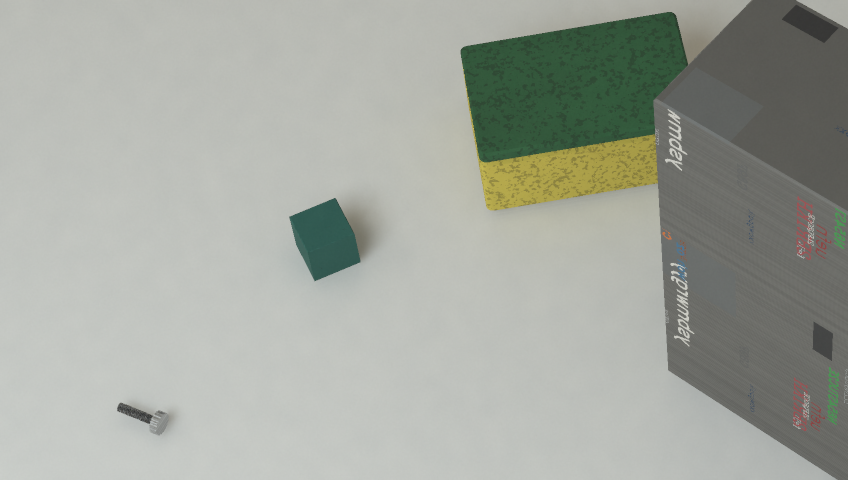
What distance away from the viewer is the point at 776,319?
939 mm

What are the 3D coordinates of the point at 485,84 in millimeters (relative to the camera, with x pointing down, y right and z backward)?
(-65, 26, -1075)

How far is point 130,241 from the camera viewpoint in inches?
43.25

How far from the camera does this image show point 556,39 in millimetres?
1085

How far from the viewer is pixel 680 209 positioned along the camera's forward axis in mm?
932

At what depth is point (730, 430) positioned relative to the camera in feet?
3.324

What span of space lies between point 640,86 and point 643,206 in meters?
0.052

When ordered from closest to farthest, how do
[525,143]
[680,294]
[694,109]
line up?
1. [694,109]
2. [680,294]
3. [525,143]

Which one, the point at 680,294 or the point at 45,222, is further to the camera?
the point at 45,222

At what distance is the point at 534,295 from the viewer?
1060 millimetres

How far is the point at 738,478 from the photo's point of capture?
100.0 cm

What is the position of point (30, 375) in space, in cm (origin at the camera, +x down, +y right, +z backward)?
(5.6, -16.2, -106.4)

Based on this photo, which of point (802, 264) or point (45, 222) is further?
point (45, 222)

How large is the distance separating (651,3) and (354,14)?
0.133m

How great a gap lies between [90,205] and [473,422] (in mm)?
204

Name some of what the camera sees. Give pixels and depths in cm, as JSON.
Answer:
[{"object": "sponge", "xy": [570, 108], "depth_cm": 106.3}, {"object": "block", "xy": [325, 239], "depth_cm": 106.2}]

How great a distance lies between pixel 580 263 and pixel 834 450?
145 mm

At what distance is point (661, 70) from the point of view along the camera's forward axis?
1070mm
